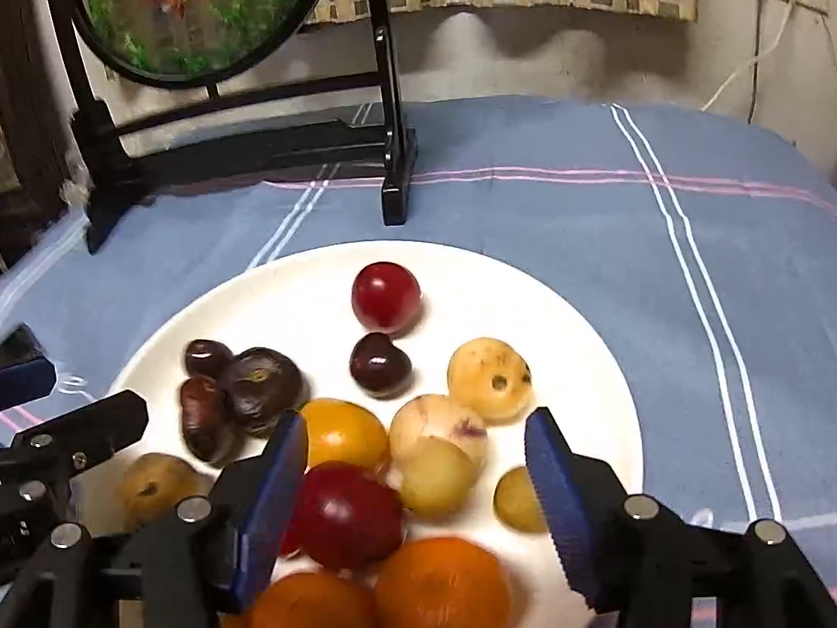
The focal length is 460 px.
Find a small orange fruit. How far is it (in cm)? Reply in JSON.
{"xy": [444, 595], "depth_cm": 11.9}
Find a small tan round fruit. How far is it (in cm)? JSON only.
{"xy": [514, 500], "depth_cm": 15.6}
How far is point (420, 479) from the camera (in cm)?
16.3
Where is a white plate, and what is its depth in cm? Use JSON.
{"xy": [293, 303], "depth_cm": 27.1}
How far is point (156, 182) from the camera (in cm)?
43.3
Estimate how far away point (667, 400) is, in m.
0.197
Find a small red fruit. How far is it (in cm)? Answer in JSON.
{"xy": [385, 296], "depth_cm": 23.9}
